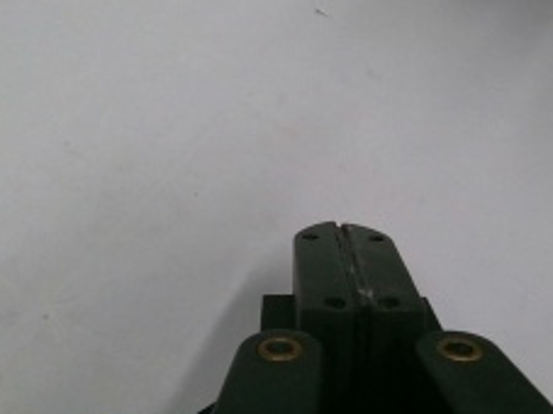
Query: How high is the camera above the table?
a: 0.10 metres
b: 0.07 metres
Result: a: 0.10 metres
